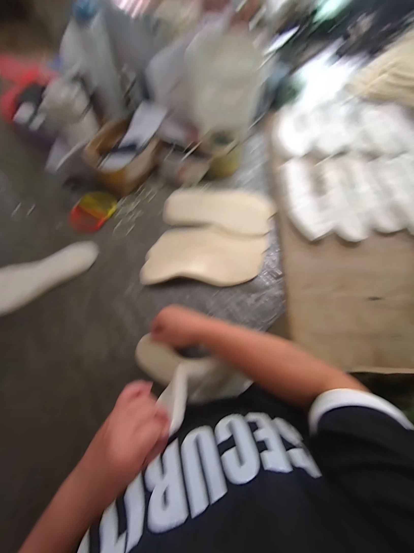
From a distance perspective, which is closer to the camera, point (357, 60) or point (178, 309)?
point (178, 309)

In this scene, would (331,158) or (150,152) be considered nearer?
(150,152)

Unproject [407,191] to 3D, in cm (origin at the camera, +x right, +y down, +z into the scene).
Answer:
(54.0, -23.0, 54.8)

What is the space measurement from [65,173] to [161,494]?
0.700 m

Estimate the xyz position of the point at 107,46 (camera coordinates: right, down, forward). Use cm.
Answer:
(-25.7, -59.0, 52.4)

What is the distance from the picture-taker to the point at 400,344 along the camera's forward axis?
431 millimetres

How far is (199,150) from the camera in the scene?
56.1 cm

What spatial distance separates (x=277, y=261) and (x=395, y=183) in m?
0.420

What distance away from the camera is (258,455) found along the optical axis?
0.670 feet

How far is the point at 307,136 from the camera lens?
0.644 metres

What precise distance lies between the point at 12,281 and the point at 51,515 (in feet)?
1.357

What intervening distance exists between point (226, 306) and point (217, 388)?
0.537ft

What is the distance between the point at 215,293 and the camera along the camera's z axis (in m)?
0.471

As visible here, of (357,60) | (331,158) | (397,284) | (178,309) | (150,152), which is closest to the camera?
(178,309)

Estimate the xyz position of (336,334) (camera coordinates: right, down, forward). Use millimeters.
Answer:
(272, 122, 428)

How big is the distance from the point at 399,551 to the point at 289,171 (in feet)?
2.166

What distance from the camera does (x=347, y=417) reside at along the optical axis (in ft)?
0.738

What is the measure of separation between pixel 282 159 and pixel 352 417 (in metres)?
0.631

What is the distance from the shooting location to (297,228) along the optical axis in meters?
0.516

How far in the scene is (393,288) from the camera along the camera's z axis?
473mm

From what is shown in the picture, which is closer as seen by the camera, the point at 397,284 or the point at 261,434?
the point at 261,434

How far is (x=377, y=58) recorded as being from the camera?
0.823 metres

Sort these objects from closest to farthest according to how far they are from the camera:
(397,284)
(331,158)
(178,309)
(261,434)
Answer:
(261,434)
(178,309)
(397,284)
(331,158)
